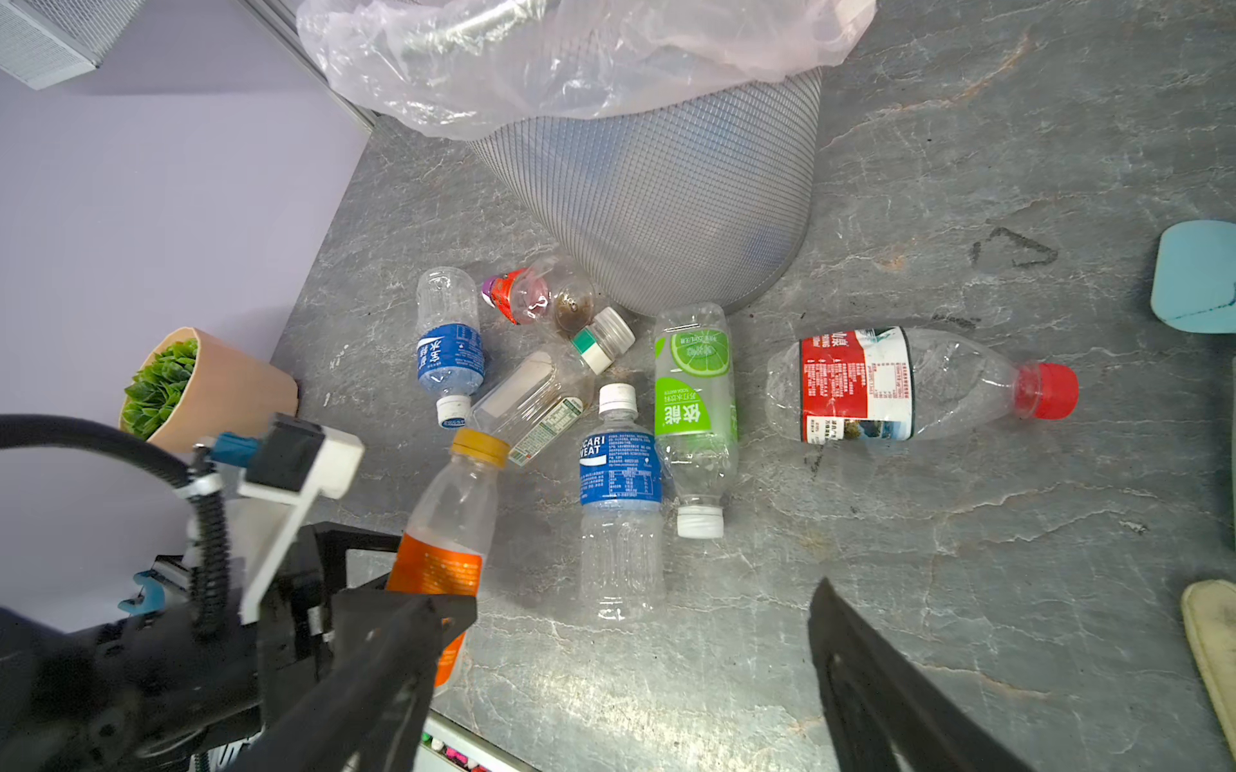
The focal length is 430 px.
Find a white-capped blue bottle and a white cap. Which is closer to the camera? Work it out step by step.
White-capped blue bottle: pixel (448, 347), depth ≈ 42.9 cm
White cap: pixel (702, 523), depth ≈ 29.6 cm
Compare the depths: 29.6 < 42.9
Closer to the camera: white cap
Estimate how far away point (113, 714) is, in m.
0.185
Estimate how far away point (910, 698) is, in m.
0.063
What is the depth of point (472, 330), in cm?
45.4
